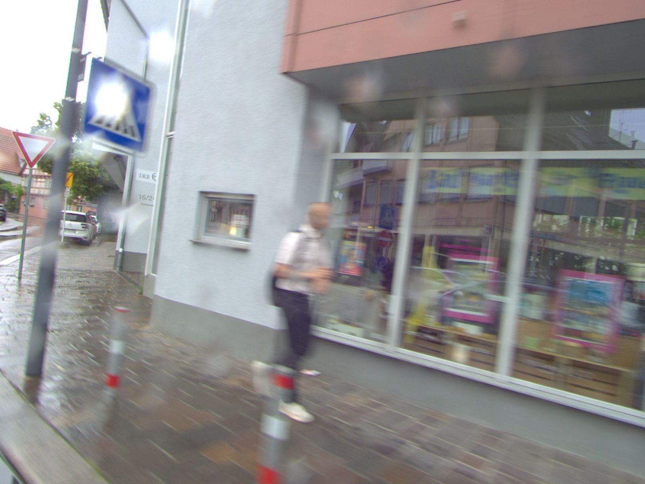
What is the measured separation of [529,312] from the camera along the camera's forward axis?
4.15 metres

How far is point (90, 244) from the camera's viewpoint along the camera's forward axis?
71.3 ft

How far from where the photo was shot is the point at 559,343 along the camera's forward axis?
12.8 ft

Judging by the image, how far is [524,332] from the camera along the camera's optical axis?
13.7ft

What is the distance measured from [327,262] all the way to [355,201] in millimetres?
4970

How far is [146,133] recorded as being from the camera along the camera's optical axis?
14.5ft

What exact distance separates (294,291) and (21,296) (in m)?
6.42

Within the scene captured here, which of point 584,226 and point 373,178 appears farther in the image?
point 373,178

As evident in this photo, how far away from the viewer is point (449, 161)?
4.40 metres

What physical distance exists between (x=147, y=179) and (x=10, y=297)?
19.7 feet

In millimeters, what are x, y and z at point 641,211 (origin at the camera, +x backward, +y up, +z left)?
(-3510, 252, -2741)

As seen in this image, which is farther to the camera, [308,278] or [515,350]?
[515,350]

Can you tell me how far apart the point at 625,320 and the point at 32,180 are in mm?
66475

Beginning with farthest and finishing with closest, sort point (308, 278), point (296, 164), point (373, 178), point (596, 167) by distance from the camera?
1. point (373, 178)
2. point (296, 164)
3. point (596, 167)
4. point (308, 278)

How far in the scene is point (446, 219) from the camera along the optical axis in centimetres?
717

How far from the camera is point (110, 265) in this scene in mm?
12985

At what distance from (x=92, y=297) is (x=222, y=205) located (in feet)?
11.8

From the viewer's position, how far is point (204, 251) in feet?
17.9

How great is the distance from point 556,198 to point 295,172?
9.01 feet

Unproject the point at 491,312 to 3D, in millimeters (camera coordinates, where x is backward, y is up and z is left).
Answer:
(-4345, -737, -1828)

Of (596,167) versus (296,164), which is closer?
(596,167)

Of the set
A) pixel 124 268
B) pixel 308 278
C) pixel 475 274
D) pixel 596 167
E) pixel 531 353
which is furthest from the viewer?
pixel 124 268

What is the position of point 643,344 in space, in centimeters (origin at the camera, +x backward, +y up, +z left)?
(-370, -90, -293)
